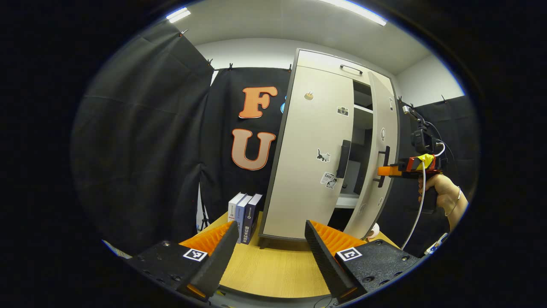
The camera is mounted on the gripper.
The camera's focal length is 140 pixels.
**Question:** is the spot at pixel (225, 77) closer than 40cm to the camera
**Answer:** no

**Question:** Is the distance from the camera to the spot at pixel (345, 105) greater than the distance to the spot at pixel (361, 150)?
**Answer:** no

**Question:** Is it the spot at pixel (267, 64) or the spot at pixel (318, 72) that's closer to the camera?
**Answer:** the spot at pixel (318, 72)

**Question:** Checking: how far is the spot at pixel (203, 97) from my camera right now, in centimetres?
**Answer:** 92.8cm

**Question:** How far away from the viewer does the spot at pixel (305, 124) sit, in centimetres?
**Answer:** 46.1cm

